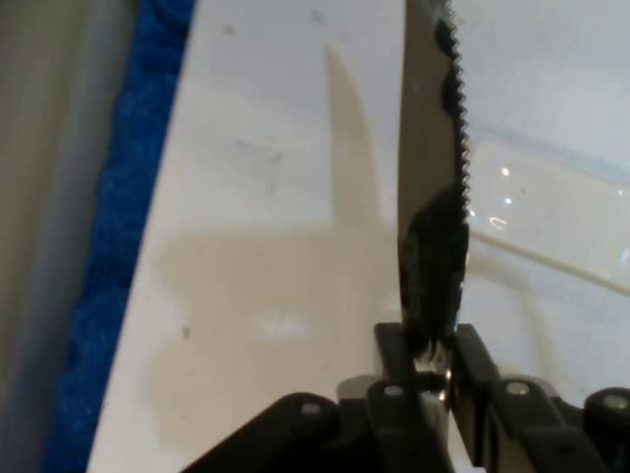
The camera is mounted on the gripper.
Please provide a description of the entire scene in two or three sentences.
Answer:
A black robotic gripper at the bottom of the image holds a knife with a serrated edge, which points toward the top of the view. Beneath it is a white surface on which shadows are cast, with a pale, glossy item lying at the right. Blue material runs along the left edge of the white surface.
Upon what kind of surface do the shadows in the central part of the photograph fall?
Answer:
A flat white surface.
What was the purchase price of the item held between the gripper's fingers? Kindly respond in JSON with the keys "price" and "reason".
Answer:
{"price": null, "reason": "The purchase price cannot be determined from the photograph."}
Depth to the blade located at (436,174), please.
Answer:
It's about 14.8 centimeters away.
